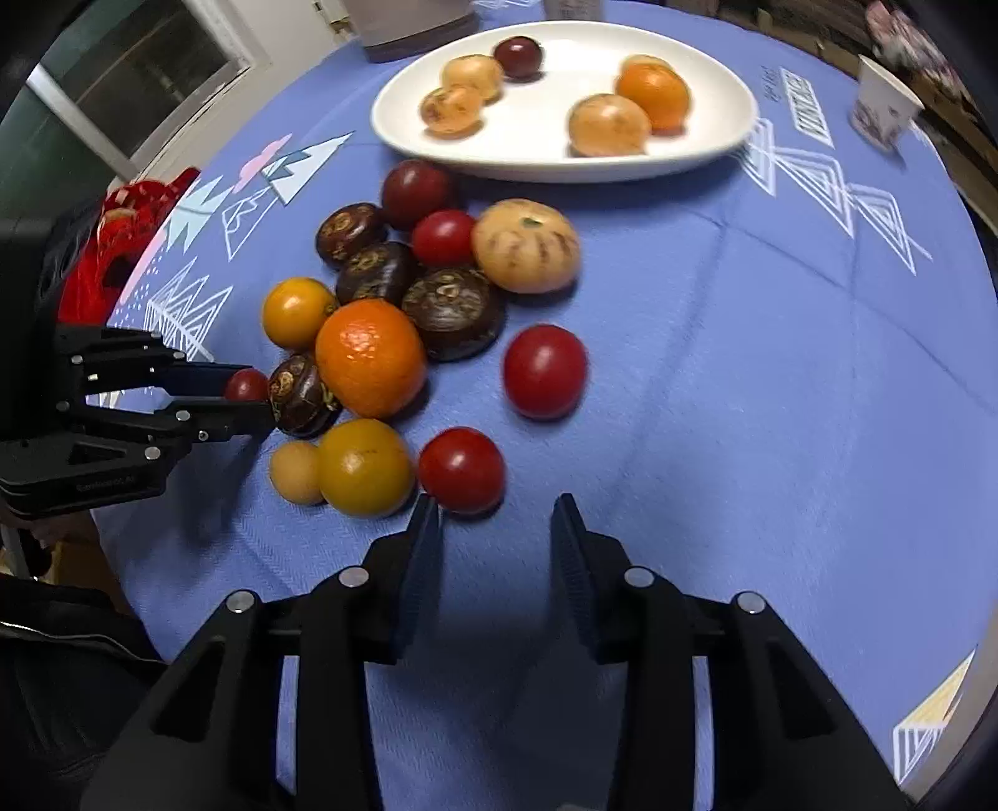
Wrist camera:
In the real world, how wide is the red tomato? Answer: 1.2 inches
What's the range from the camera to the red tomato? Answer: 4.9 inches
